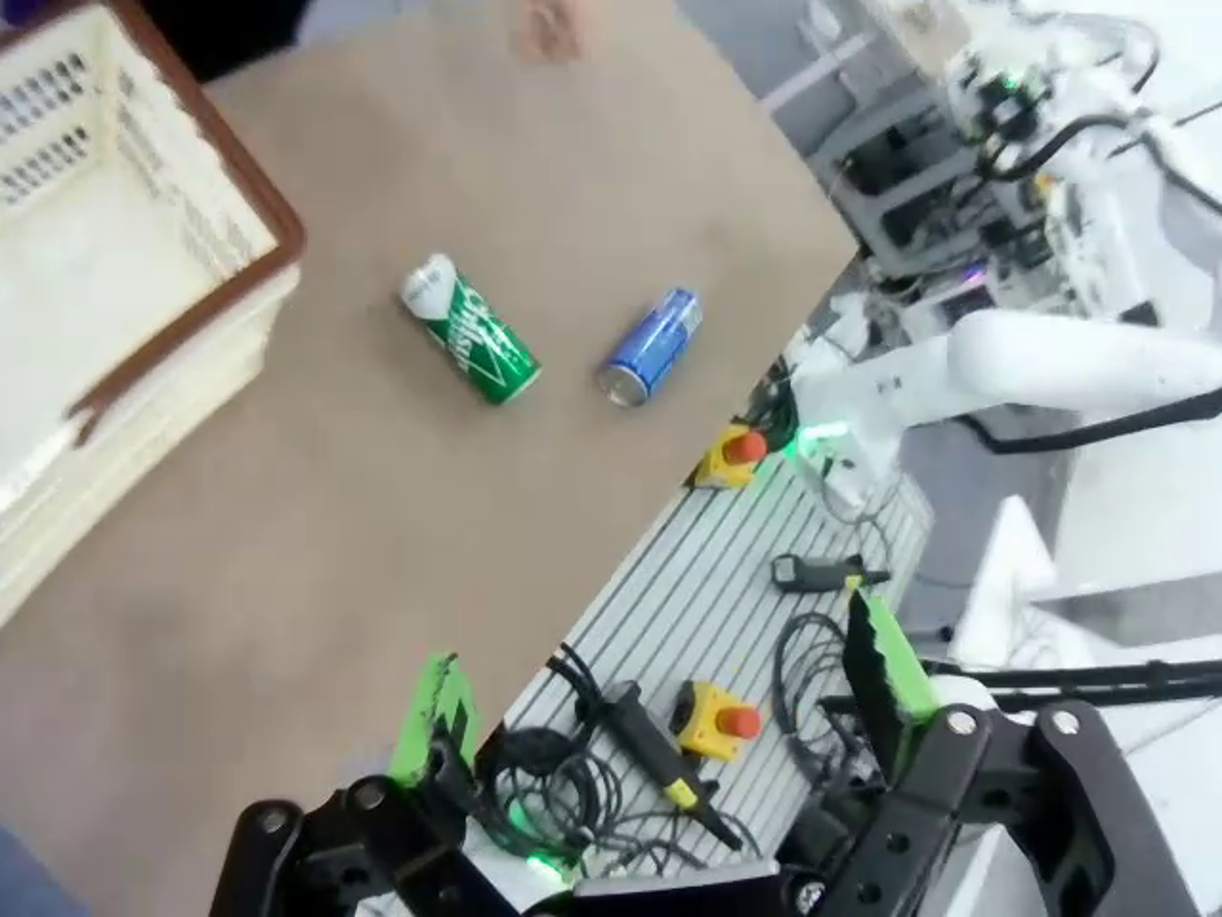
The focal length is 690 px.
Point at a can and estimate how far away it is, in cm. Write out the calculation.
Location: (489, 354)
Edge pixels: (417, 270), (521, 390)
Span in pixels = √((521 - 417)² + (390 - 270)²) = 159 px
Physical span ≈ 13.0 cm
Depth = focal length · physical span / span in pixels = 690 · 13.0 / 159 = 56.4 cm
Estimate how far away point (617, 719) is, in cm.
71.4
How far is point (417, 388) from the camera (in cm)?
55.8
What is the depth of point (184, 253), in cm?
42.5
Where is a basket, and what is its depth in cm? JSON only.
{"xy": [149, 247], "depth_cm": 43.7}
